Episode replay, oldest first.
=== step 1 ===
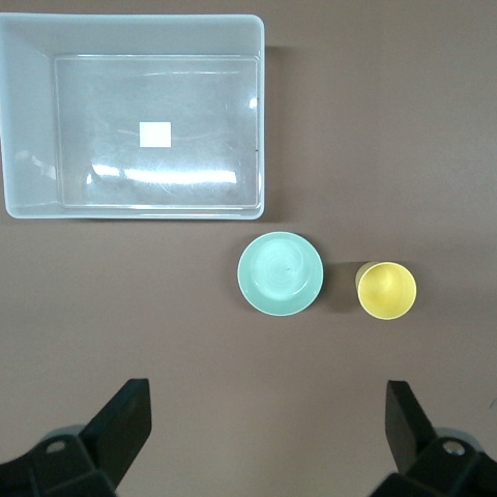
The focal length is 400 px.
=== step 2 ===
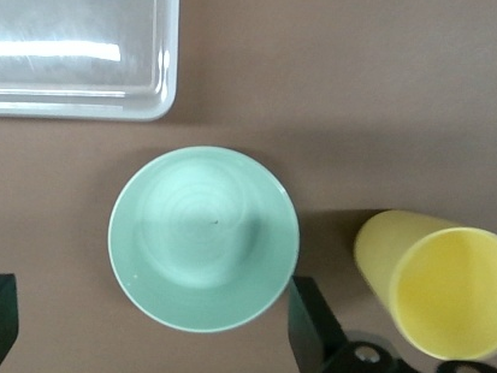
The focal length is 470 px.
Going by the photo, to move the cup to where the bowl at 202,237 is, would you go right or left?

left

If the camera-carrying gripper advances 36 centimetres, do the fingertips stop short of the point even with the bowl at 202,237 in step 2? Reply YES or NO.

NO

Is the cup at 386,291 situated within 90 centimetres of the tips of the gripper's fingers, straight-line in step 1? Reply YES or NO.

YES

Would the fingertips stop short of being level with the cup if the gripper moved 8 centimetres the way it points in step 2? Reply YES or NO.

YES

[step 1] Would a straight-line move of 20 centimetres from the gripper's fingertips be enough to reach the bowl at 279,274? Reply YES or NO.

NO

